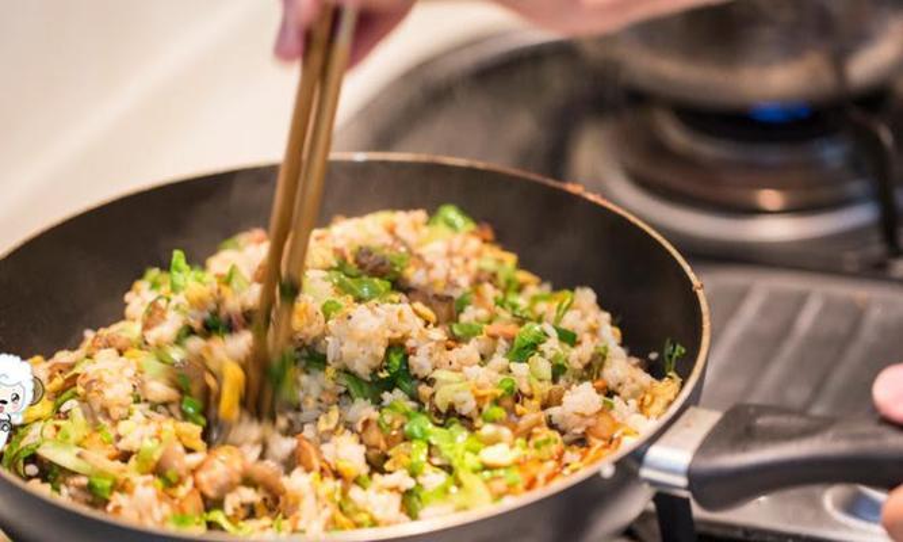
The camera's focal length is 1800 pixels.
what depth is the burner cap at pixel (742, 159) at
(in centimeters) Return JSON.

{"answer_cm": 93.0}

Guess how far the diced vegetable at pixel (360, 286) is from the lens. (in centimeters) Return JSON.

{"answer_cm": 65.0}

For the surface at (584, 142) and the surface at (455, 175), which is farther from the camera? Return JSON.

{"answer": "surface at (584, 142)"}

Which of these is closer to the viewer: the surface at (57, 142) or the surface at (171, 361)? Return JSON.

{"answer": "surface at (171, 361)"}

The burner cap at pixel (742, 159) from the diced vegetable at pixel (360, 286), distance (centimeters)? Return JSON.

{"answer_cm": 34.1}

